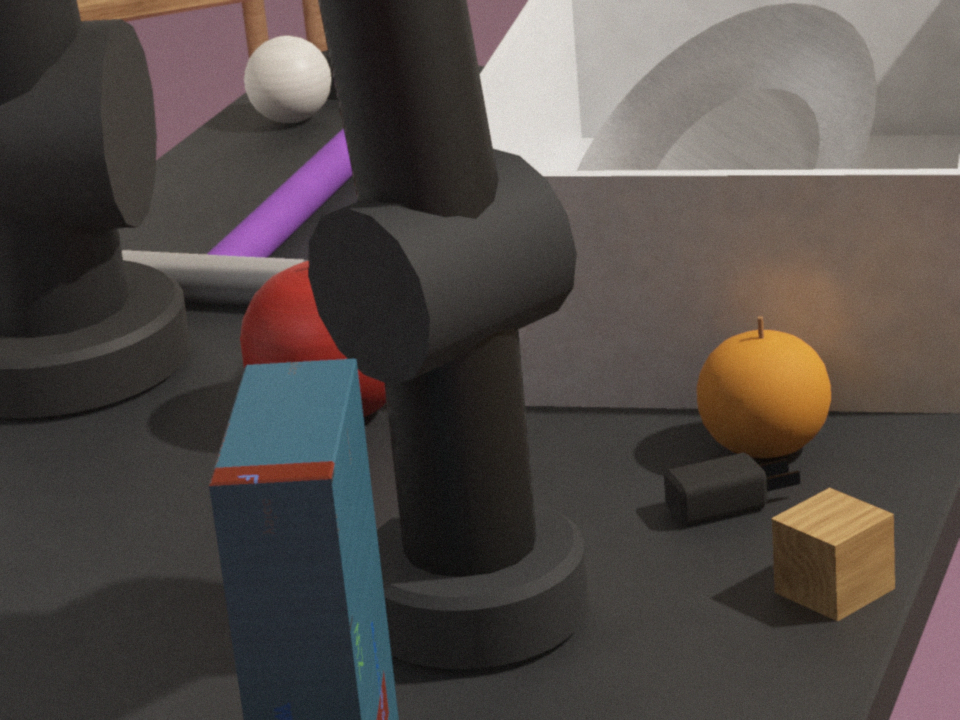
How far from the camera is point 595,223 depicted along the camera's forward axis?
115.2cm

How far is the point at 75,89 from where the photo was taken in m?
1.18

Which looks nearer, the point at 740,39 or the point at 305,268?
the point at 305,268

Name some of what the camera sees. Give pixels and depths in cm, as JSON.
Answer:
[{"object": "block", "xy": [833, 553], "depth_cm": 98.2}]

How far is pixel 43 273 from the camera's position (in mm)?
1228

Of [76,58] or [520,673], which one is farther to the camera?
[76,58]

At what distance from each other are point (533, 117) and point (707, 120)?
0.12 m

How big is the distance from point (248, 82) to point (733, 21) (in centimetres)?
39.8

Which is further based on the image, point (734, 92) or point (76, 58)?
point (734, 92)

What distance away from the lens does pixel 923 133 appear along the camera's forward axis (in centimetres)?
148.9

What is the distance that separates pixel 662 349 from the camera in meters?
1.17

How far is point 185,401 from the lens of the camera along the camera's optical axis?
1240 millimetres

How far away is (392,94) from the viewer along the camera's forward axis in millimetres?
906

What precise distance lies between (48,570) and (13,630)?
0.167 feet

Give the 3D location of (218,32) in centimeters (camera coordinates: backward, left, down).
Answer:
(-406.5, 43.3, -54.2)

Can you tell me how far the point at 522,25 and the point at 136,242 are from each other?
267 mm

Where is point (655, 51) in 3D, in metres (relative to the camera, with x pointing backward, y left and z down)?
(-1.503, -0.108, -0.189)

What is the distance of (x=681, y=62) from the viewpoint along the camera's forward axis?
134.2 cm
